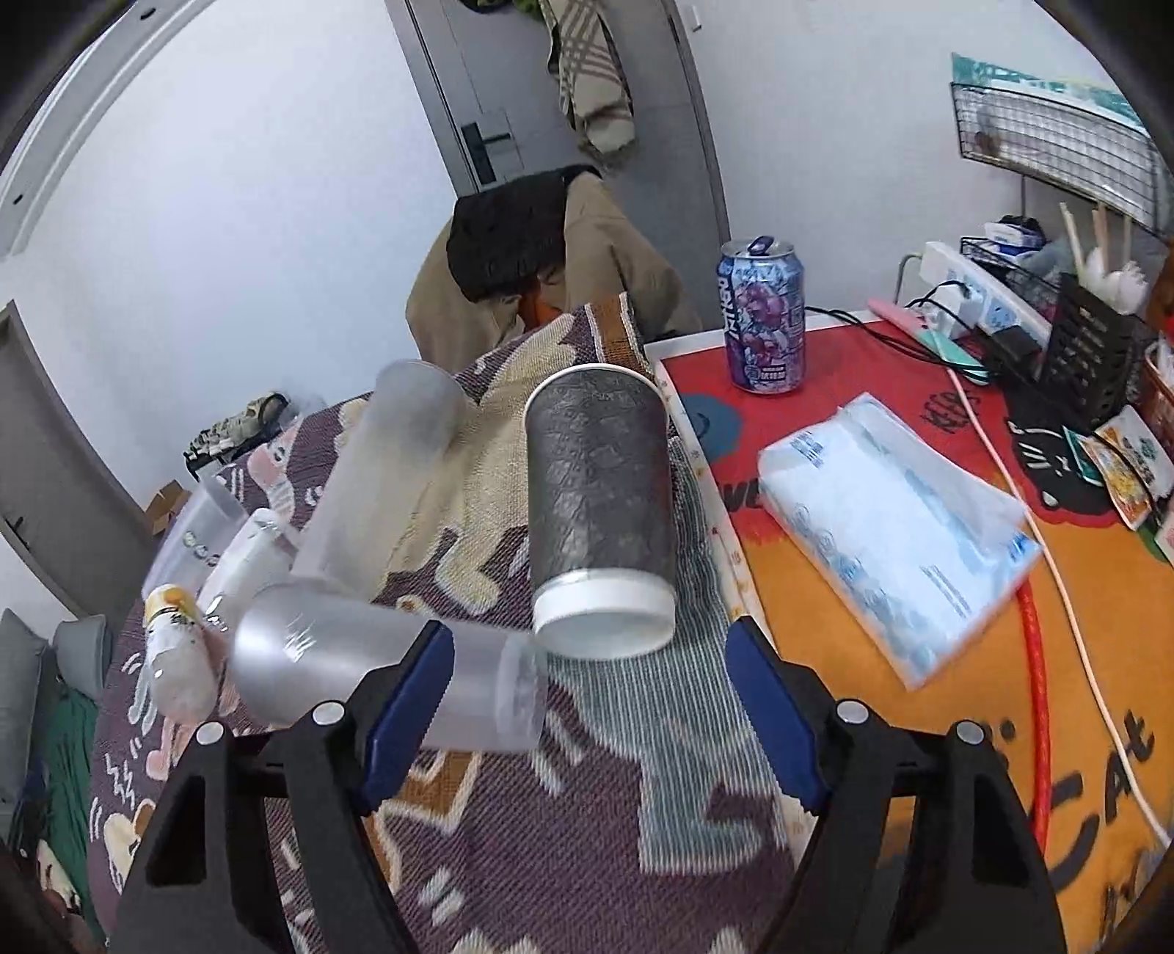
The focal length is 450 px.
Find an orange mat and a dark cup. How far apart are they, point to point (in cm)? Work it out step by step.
Orange mat: at (924, 707), depth ~ 14.9 cm
Dark cup: at (599, 505), depth ~ 19.1 cm
Offset in the image plane ~ 17.8 cm
Depth offset = 19.1 - 14.9 = 4.2 cm
Distance = sqrt(offset in the image plane**2 + depth offset**2) = sqrt(17.8**2 + 4.2**2) = 18.3 cm
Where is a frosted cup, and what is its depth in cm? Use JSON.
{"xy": [352, 660], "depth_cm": 16.8}
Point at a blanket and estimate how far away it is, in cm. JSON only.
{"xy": [587, 807], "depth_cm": 16.1}
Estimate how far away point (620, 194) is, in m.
1.277
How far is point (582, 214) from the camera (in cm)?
61.9
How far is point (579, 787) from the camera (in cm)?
16.9
